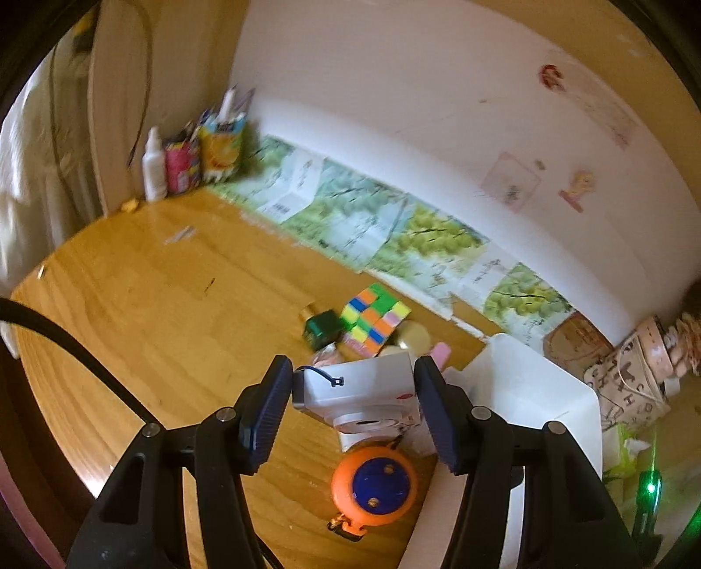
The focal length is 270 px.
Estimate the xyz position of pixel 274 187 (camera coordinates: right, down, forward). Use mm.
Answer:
(-156, -212, 500)

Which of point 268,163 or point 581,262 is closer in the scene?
point 581,262

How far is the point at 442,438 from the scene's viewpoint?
0.074 metres

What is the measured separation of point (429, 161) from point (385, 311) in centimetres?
24.3

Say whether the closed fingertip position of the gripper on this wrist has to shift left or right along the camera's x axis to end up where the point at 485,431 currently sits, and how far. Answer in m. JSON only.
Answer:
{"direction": "right", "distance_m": 0.040}

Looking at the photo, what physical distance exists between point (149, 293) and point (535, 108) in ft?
1.862

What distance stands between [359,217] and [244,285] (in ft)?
0.807

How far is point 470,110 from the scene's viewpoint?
0.942 feet

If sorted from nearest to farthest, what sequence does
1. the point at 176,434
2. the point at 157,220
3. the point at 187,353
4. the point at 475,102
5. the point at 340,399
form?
the point at 176,434 → the point at 340,399 → the point at 187,353 → the point at 475,102 → the point at 157,220

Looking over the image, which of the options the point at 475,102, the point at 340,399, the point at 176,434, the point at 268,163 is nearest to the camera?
the point at 176,434

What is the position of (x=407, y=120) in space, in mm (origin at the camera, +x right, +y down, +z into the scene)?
(83, -255, 336)

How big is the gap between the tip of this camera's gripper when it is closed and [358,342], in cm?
17.5

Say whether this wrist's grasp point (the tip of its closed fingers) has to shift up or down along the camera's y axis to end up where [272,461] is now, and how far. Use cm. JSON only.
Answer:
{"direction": "down", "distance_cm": 12.1}

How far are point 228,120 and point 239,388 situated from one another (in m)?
0.436

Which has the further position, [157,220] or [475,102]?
[157,220]

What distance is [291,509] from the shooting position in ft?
0.587

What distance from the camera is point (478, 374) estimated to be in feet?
0.854

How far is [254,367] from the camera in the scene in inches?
10.35

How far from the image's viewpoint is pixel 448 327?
15.24 inches

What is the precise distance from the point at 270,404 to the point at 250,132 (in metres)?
0.547

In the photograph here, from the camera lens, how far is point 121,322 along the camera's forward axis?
23.3 centimetres

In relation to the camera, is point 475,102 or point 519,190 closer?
point 475,102

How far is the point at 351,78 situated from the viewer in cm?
32.3

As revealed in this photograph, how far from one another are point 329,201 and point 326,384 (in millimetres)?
427

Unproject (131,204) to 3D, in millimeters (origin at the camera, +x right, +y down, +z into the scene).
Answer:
(-397, -159, 348)

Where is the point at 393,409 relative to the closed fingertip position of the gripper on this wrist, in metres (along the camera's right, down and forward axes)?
(0.019, 0.018, -0.017)

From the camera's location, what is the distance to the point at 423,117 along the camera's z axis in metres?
0.323
